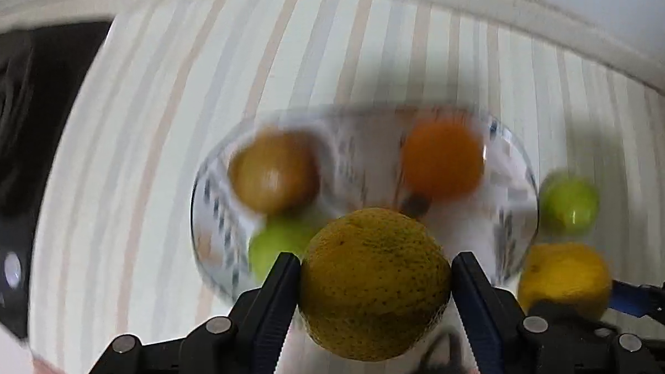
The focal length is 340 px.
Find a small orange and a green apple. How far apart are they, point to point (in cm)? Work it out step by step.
Small orange: at (443, 162), depth ≈ 23.4 cm
Green apple: at (569, 199), depth ≈ 25.2 cm
Difference in the image plane ≈ 12.0 cm
Depth difference = 25.2 − 23.4 = 1.8 cm
Straight-line distance = √(difference in the image plane² + depth difference²) = √(12.0² + 1.8²) = 12.1 cm
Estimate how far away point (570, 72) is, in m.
0.349
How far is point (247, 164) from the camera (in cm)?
20.7
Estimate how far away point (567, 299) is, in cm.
15.4
